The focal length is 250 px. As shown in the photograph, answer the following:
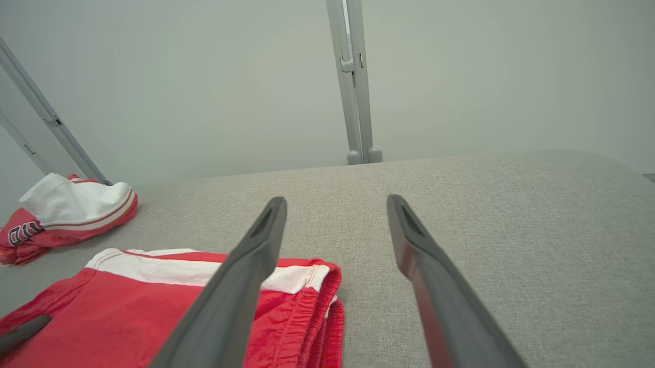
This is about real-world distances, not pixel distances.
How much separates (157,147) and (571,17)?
3.884ft

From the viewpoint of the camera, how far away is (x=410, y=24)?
0.574 metres

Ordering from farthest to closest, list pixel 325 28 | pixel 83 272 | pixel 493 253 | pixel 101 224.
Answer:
pixel 325 28
pixel 101 224
pixel 83 272
pixel 493 253

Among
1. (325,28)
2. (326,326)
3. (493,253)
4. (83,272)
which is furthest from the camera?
(325,28)

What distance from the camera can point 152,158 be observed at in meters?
0.871

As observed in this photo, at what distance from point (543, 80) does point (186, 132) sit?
1.002m

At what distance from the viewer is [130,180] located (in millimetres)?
941

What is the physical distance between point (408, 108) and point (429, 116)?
65mm

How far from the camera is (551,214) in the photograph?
0.927 ft

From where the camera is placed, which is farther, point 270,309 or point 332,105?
point 332,105

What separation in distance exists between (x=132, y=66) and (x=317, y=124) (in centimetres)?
54.7

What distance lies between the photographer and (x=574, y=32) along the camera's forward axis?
53.7cm

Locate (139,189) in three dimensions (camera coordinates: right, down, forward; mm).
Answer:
(-408, 14, 540)

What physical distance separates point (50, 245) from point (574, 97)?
1131 mm

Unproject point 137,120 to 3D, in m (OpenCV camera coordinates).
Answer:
(-0.603, -0.202, 0.789)

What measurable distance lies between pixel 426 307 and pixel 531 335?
0.651ft

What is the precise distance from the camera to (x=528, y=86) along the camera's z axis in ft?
2.015

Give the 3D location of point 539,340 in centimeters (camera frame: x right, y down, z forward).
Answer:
(16.3, 12.1, 18.6)

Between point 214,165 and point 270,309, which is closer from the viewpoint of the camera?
point 270,309

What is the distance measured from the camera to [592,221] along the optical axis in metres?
0.266

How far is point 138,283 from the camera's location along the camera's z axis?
265 millimetres

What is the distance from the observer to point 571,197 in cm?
30.0

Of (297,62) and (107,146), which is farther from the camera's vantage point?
(107,146)
